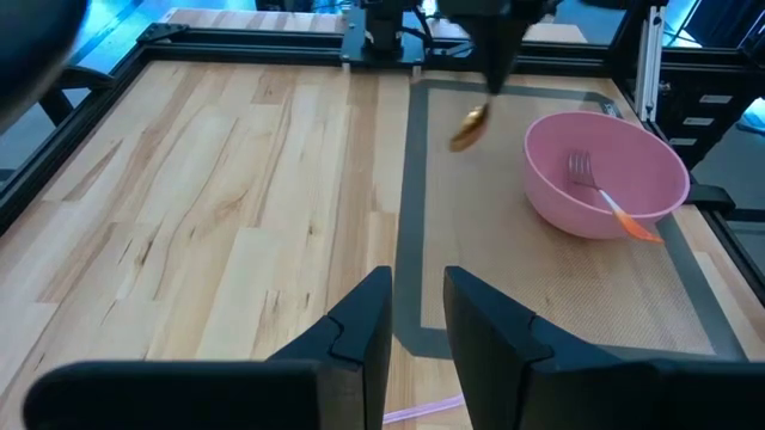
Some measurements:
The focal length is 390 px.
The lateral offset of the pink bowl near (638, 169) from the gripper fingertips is 25.5cm to the right.
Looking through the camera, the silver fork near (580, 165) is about 43.5cm away.
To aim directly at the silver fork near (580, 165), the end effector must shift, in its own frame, down.
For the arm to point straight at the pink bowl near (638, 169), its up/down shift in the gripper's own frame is 3.3cm down.
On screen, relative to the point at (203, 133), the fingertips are lower.
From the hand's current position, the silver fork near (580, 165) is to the right.
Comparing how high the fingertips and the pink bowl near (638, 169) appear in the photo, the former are lower.
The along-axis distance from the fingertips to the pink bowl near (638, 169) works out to 30.1cm.
